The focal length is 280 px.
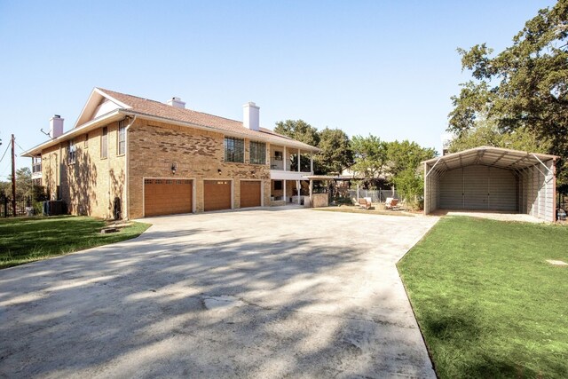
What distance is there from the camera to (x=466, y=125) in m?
19.8

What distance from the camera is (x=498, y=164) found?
20.0 m

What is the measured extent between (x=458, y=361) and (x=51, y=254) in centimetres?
863

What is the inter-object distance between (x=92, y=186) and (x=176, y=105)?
28.2ft

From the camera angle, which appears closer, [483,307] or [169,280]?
[483,307]

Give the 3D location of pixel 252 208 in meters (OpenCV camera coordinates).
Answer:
(-2.39, 1.41, 21.39)

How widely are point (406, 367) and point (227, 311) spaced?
7.38ft

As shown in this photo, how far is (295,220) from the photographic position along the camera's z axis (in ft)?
46.5

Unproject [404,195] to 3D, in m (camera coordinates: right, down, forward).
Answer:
(8.94, 0.46, 21.00)

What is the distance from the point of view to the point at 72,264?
6062mm

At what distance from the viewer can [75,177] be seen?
778 inches

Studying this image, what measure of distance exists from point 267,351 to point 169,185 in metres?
15.3

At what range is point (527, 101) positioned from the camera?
14.7 metres

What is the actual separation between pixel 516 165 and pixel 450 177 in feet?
16.2

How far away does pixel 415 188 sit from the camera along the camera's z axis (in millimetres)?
20156

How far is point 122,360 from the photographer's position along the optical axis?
2680mm

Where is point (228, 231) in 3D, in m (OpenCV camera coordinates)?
(-2.09, 1.57, 10.65)

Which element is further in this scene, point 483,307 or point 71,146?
point 71,146

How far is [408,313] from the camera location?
3.76 metres

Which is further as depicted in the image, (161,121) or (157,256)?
(161,121)

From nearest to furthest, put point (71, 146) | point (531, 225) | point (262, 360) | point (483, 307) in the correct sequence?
point (262, 360) < point (483, 307) < point (531, 225) < point (71, 146)

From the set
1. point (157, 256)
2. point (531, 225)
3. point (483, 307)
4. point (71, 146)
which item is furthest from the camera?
point (71, 146)

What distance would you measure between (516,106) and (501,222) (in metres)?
6.38
